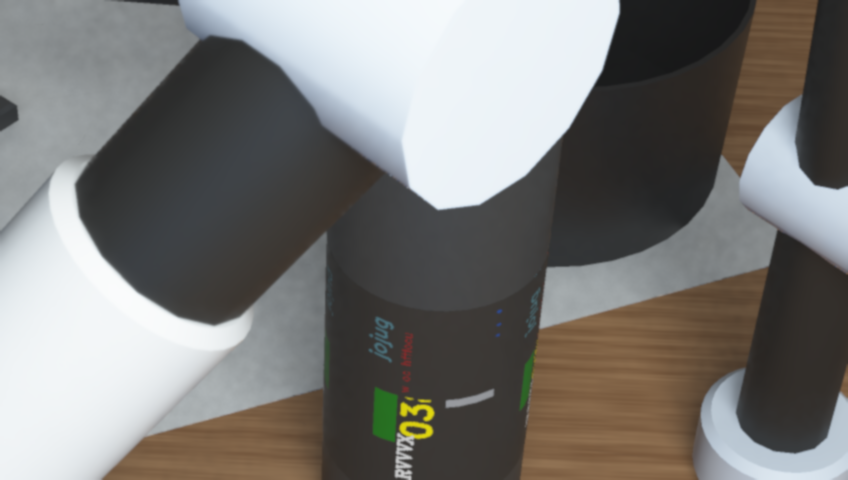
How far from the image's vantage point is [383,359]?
79.8cm

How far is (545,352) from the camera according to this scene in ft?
3.198

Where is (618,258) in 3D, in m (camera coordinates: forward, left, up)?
(1.023, -0.097, -0.009)

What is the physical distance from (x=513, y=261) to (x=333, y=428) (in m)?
0.132

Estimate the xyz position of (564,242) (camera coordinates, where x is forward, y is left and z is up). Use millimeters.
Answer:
(1005, -69, -1)

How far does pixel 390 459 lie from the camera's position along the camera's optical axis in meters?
0.835

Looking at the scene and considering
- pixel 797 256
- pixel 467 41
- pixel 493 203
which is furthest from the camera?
pixel 797 256

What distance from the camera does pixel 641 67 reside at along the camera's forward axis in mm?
1131

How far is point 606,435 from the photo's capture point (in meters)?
0.938

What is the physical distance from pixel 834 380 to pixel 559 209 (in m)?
0.181

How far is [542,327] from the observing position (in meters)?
0.986

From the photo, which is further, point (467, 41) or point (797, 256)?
point (797, 256)

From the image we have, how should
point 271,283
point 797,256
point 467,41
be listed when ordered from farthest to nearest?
point 797,256
point 271,283
point 467,41

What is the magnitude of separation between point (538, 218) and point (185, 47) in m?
0.418

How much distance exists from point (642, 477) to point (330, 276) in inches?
7.95

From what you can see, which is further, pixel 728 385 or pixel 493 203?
pixel 728 385

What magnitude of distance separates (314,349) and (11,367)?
0.581 metres

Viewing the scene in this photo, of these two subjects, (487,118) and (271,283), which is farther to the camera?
(271,283)

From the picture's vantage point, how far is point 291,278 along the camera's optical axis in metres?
1.002

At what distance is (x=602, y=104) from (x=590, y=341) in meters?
0.118

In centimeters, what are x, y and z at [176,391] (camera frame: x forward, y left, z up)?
(39.7, 4.8, -2.9)

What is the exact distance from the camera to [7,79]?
3.620 ft

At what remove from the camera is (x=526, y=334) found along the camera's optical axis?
31.85 inches
